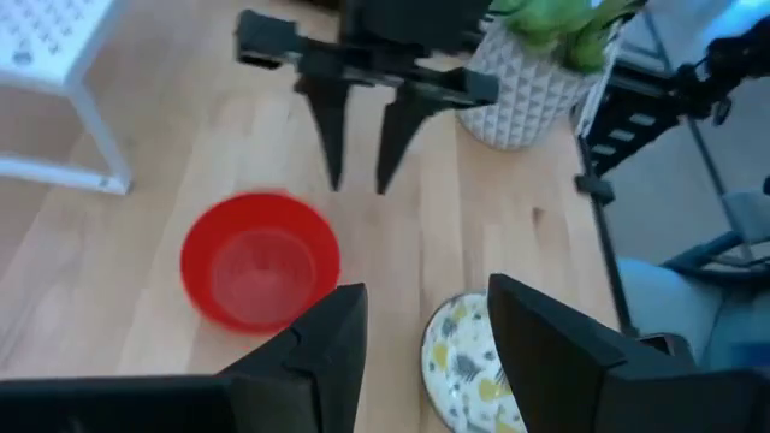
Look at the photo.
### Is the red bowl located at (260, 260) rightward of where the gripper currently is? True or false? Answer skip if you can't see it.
False.

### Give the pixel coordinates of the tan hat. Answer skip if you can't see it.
skip

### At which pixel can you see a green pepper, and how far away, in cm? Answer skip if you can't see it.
skip

